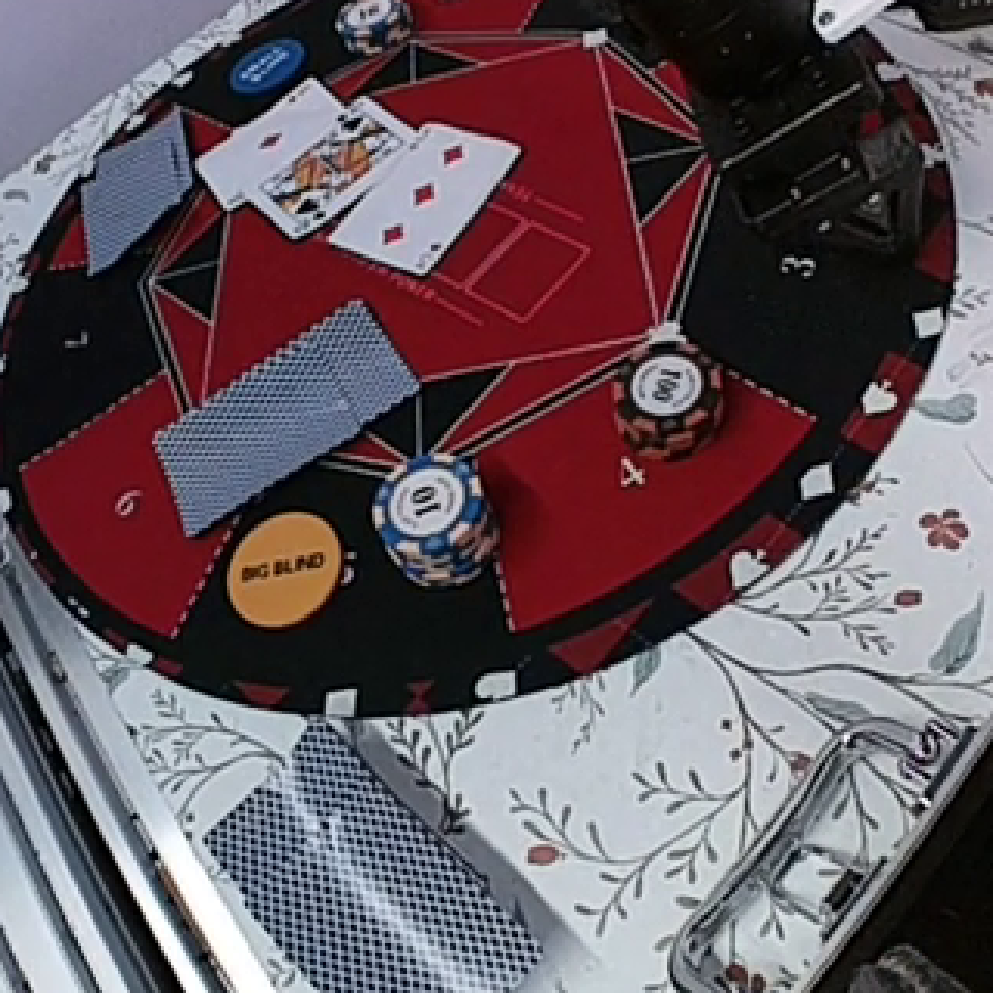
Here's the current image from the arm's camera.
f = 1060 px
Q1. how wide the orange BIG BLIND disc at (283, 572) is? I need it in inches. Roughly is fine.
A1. 2 in

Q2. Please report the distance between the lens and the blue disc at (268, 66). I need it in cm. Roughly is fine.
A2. 59 cm

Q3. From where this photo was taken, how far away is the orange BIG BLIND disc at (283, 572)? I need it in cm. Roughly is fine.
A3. 41 cm

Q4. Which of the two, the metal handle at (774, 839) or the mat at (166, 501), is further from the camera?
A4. The mat

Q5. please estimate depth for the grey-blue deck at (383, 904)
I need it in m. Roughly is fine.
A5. 0.32 m

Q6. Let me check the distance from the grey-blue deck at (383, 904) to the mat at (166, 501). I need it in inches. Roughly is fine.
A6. 8 in

